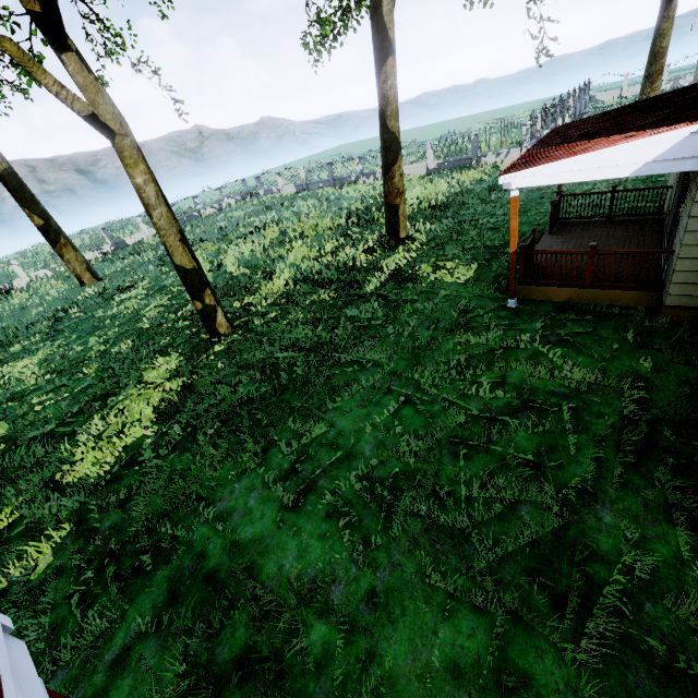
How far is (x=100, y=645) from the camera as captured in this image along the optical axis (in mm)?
4508

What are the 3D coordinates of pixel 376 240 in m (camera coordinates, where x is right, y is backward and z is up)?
(1.26, -15.83, 4.92)

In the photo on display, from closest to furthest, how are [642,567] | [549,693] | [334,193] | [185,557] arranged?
[549,693] < [642,567] < [185,557] < [334,193]

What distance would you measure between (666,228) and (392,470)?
10052 millimetres

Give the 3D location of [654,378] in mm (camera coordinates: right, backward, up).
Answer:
(5300, -6047, -520)

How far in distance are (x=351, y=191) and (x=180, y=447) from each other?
23141 millimetres

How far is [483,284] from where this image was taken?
10242 mm

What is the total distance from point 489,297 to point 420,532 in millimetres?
6746

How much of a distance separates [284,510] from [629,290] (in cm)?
849

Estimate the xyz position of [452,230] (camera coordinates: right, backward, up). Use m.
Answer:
(4.37, -14.80, 5.02)

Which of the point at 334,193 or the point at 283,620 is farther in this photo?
the point at 334,193

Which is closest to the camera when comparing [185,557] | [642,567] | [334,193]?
[642,567]

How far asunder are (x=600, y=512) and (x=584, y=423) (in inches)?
61.0

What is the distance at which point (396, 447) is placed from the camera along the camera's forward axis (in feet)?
20.0

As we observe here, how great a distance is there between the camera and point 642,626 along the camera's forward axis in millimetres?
3533

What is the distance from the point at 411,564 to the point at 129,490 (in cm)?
550

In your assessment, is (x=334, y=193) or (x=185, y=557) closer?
(x=185, y=557)

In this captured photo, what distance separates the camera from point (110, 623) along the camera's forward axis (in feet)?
15.6

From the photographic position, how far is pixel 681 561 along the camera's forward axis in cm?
390

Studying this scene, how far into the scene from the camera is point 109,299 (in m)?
17.9

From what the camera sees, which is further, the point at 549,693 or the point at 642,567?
the point at 642,567

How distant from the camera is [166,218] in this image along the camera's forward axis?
9891mm

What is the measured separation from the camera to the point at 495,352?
24.8ft
